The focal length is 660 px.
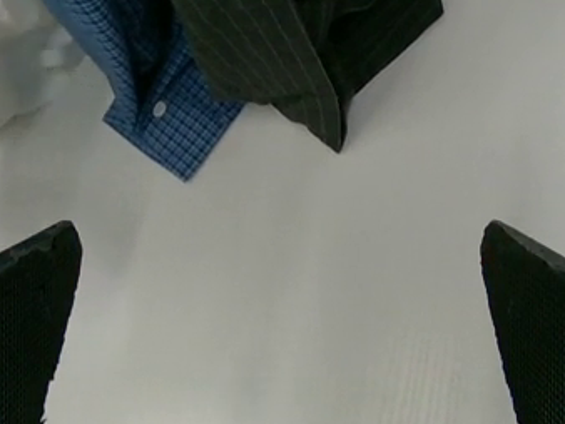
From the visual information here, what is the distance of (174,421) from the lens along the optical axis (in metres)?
0.446

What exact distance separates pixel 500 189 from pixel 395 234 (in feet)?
0.234

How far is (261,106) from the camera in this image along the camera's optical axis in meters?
0.490

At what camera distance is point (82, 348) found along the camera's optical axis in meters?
0.489

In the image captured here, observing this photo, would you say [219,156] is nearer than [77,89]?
Yes

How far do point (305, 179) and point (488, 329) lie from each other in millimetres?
156

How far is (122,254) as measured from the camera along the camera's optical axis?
1.637 ft

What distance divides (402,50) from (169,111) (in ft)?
0.604

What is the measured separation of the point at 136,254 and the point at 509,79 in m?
0.293

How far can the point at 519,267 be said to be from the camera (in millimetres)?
129

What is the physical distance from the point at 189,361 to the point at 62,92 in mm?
273

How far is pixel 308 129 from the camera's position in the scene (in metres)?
0.466

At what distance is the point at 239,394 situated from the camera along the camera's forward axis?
0.433 m

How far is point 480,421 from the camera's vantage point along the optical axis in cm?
37.3

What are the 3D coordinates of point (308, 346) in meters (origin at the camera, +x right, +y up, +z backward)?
(0.016, -0.084, -0.425)

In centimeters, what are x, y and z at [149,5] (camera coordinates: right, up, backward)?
(-9.5, 14.7, -45.4)

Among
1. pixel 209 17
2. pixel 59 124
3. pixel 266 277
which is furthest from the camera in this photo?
pixel 59 124

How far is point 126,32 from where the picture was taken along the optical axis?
1.405 ft

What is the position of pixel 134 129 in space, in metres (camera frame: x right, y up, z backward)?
(-0.118, 0.066, -0.520)

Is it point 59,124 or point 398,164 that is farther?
point 59,124

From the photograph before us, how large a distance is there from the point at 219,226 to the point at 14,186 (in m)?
0.208

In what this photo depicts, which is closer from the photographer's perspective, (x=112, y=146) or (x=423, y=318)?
(x=423, y=318)

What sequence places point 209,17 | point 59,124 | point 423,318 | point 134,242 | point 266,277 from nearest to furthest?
point 209,17 < point 423,318 < point 266,277 < point 134,242 < point 59,124
